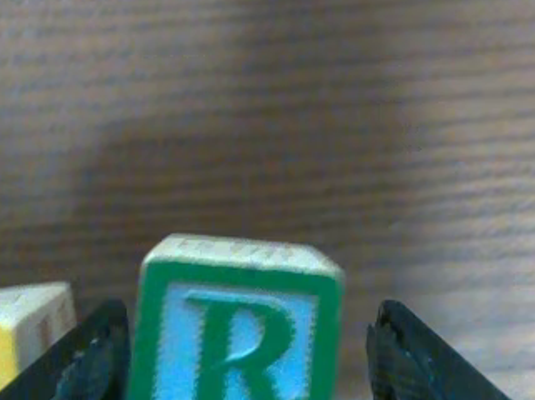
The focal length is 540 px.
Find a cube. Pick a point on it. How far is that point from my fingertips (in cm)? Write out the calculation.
Where the fingertips would meet: pixel (240, 334), depth ≈ 9.5 cm
Cube: pixel (239, 302), depth ≈ 7.9 cm
Ahead = object depth − fingertip depth = 7.9 − 9.5 = -1.6 cm
Right of the fingertips ≈ 0.0 cm
Down from the fingertips ≈ -1.0 cm
Straight-line distance = √(ahead² + right² + down²) = √((-1.6)² + 0.0² + (-1.0)²) = 1.9 cm
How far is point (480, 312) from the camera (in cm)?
11.1
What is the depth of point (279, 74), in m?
0.112
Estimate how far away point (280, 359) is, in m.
0.079
